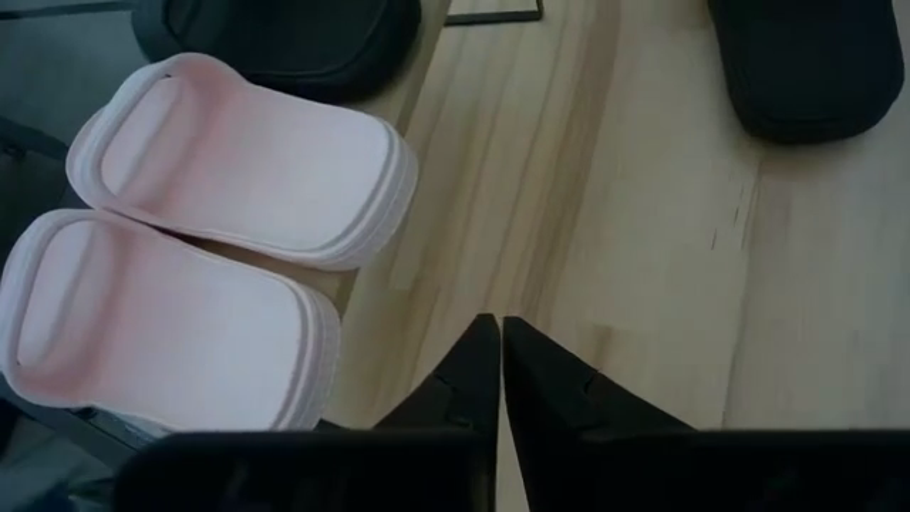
Prompt: left or right of the jaws: the pink slide at (245, 165)
Response: Left

Prompt: In the approach direction, what's the distance between the fingertips and the pink slide at (245, 165)?
Response: 5.5 inches

Prompt: To get the tool pointing straight at the black slide at (320, 50), which way do I go and by how much?
Response: 3.3 inches to the left, 3.0 inches up

Prompt: fingertips to the black slide at (320, 50), forward component along the approach axis only?
Response: 6.8 inches

